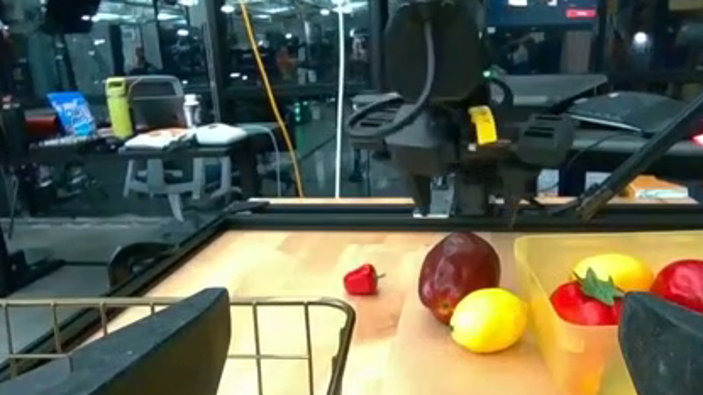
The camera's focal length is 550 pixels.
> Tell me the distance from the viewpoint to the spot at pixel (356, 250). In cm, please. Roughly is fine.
About 71 centimetres.
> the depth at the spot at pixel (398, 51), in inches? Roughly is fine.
About 13 inches.
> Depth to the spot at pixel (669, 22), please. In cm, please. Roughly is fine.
About 291 centimetres.
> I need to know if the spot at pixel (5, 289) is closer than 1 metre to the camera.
No.
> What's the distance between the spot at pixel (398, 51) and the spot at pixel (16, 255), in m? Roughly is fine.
About 3.01 metres.
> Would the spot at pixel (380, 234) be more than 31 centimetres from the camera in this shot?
Yes.
